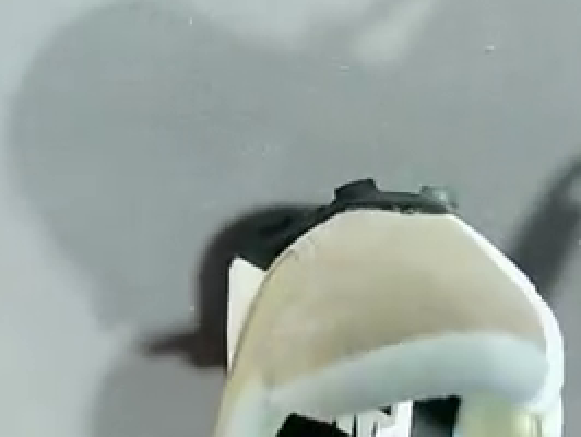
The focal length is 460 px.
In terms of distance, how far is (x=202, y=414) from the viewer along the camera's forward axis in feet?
0.545

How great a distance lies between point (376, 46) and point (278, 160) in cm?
6.0

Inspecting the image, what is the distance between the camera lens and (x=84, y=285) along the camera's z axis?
0.170 metres

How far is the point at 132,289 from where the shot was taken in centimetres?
16.9

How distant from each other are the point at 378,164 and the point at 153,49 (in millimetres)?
102

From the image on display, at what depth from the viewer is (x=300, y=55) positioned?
174mm

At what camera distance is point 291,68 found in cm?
17.4

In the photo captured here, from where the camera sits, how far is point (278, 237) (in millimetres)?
170

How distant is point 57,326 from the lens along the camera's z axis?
0.554ft

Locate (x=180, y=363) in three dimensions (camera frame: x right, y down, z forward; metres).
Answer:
(-0.043, 0.054, 0.168)

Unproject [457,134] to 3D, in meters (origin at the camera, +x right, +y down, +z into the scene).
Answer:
(0.064, -0.034, 0.171)

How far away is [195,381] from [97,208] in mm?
77

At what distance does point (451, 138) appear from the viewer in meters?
0.171

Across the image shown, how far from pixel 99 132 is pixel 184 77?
40 mm

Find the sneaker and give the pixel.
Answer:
[389, 326]
